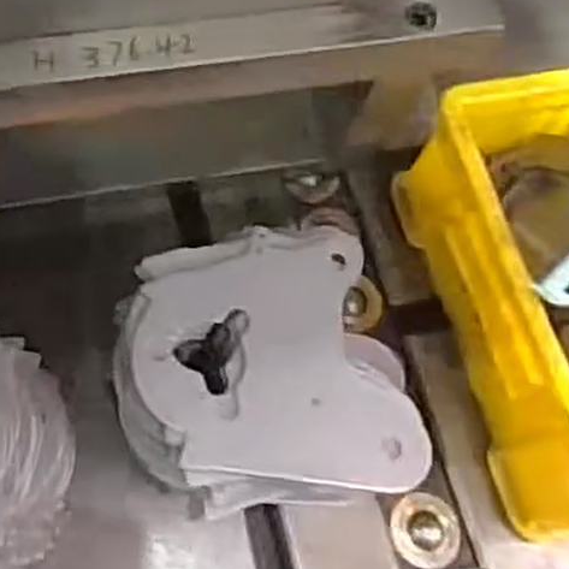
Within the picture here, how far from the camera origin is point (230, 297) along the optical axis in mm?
493

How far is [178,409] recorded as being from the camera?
47.2 centimetres

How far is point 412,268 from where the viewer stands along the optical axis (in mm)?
685

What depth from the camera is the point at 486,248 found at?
1.831ft

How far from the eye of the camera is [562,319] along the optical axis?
1.998 ft

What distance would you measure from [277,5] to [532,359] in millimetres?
246

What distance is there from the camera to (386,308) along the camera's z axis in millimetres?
671

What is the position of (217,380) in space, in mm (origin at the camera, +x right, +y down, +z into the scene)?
(-36, 49, 481)

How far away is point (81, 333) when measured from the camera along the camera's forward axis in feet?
2.00

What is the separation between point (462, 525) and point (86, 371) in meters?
0.26

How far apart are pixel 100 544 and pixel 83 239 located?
0.19 m

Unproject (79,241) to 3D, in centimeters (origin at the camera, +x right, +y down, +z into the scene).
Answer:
(-14.1, -2.9, 60.9)

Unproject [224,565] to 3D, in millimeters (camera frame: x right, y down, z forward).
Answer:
(-40, 166, 581)

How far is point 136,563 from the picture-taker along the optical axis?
1.868 feet

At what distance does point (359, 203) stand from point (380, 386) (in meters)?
0.22

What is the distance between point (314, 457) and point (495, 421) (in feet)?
0.60

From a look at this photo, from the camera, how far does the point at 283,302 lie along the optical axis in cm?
49.6

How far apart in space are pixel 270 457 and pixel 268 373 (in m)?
0.04
